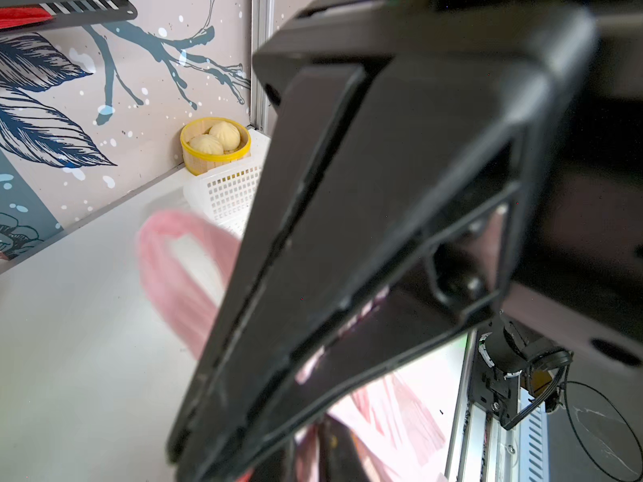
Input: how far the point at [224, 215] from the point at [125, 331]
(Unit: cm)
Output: 25.3 cm
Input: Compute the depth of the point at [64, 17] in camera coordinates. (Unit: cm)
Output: 26.6 cm
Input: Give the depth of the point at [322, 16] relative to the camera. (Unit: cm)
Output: 6.6 cm
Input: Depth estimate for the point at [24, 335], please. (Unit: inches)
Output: 14.3 in
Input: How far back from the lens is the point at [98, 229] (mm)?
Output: 488 mm
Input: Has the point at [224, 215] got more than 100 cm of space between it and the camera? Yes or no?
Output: no
